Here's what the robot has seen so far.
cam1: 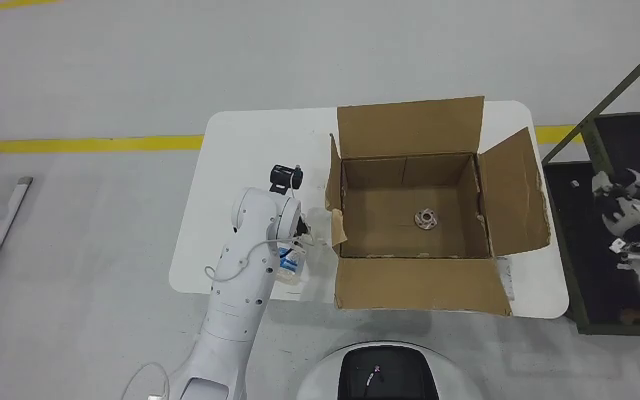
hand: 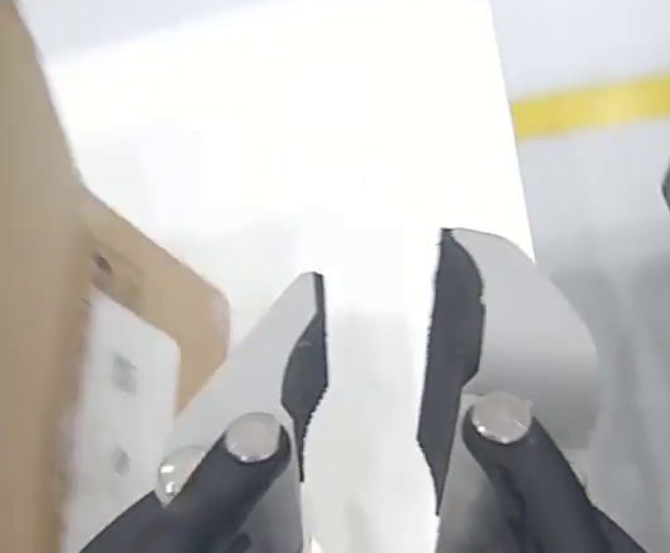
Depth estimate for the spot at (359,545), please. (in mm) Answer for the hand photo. 345 mm
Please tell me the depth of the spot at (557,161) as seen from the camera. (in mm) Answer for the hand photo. 1087 mm
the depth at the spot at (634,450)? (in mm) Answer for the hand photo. 877 mm
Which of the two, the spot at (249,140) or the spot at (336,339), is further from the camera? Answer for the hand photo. The spot at (249,140)
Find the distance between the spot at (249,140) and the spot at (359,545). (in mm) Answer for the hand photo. 302 mm
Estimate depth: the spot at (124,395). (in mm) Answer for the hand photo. 290 mm
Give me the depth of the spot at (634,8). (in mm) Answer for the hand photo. 1169 mm
